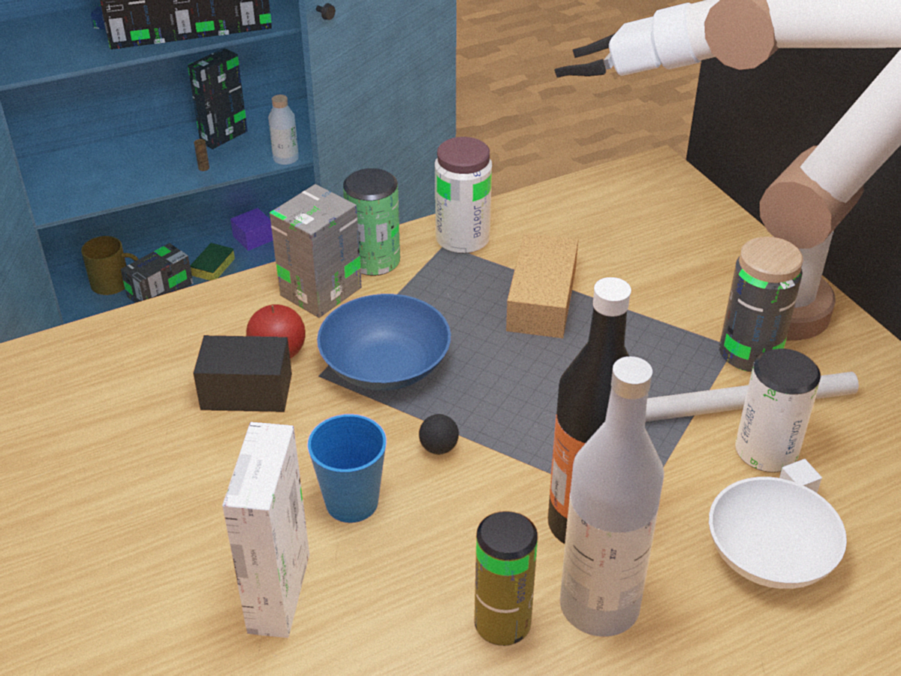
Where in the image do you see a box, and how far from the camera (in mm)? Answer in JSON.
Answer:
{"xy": [267, 529], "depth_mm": 989}

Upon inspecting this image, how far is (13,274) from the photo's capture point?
216.7cm

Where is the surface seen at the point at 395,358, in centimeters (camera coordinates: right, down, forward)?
(-6.3, 2.4, 136.9)

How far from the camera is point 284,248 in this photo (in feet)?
4.581

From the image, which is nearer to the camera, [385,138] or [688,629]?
[688,629]

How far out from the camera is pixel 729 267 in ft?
4.929

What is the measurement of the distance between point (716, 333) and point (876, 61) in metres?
0.359

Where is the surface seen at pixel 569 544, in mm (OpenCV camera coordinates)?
(105, 182, 1048)

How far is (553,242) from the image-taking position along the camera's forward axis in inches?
57.51

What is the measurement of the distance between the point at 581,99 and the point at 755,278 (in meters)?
2.007

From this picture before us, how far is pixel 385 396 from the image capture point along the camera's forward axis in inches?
52.32

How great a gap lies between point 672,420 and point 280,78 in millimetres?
1533

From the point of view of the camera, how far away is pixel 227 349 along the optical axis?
130.1 centimetres

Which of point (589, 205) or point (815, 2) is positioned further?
point (589, 205)

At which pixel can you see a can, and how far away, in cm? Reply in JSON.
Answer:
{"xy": [375, 218], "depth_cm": 142.7}

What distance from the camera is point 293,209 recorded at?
4.526ft

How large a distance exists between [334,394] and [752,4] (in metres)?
0.618

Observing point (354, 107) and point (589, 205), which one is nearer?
point (589, 205)

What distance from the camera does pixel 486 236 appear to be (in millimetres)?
1518
